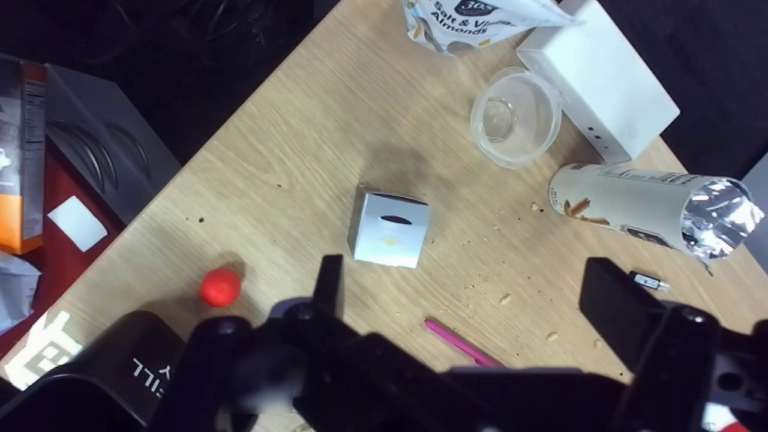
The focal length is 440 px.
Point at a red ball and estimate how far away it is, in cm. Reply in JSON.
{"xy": [219, 287], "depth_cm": 45.4}
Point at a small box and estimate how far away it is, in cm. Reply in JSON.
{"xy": [390, 216], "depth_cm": 43.6}
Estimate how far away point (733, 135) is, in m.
1.559
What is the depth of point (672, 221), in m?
0.368
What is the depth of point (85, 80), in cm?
86.8
